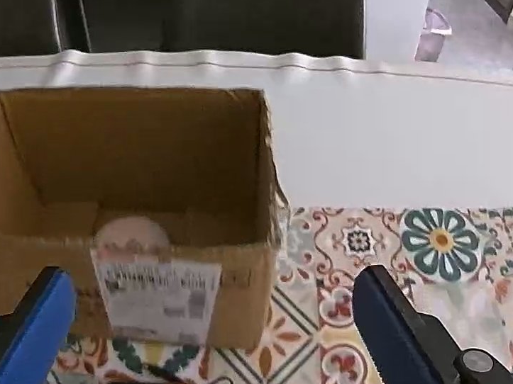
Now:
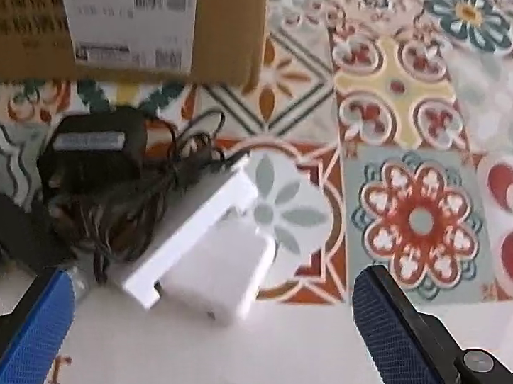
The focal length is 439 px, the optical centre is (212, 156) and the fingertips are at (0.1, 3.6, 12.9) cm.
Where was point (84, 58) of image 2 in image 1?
[120, 331]
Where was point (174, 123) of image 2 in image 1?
[193, 381]
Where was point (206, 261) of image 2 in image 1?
out of view
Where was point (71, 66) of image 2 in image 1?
[107, 330]
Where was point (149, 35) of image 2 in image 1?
[173, 326]
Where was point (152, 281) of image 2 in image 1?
out of view
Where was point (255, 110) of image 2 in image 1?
[256, 368]
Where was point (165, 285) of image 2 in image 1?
out of view
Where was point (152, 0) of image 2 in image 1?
[177, 313]
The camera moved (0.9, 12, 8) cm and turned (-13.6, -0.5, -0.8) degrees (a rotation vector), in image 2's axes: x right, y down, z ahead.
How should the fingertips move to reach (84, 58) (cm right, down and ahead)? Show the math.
Same point in image 1: (120, 331)
Lens distortion: too large to triangulate
Depth by eye ≈ 26.3 cm
Right of the camera ≈ -8.0 cm
Down from the camera ≈ -6.2 cm
From the fingertips = (right, down, depth) - fingertips = (-8.0, -6.2, 26.3) - (0.1, 3.6, 12.9) = (-8.1, -9.8, 13.4) cm
Would the fingertips close on that exact spot? no
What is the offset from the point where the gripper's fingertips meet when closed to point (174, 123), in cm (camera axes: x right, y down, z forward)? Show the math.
Same point in image 1: (193, 381)
Lens distortion: too large to triangulate
Depth by eye ≈ 26.9 cm
Right of the camera = (x - centre x) × depth / focal length = (174 - 212) × 26.9 / 439 = -2.3 cm
Down from the camera = (y - centre y) × depth / focal length = (123 - 156) × 26.9 / 439 = -2.0 cm
From the fingertips = (right, down, depth) - fingertips = (-2.3, -2.0, 26.9) - (0.1, 3.6, 12.9) = (-2.4, -5.6, 14.0) cm
Would the fingertips close on that exact spot? no
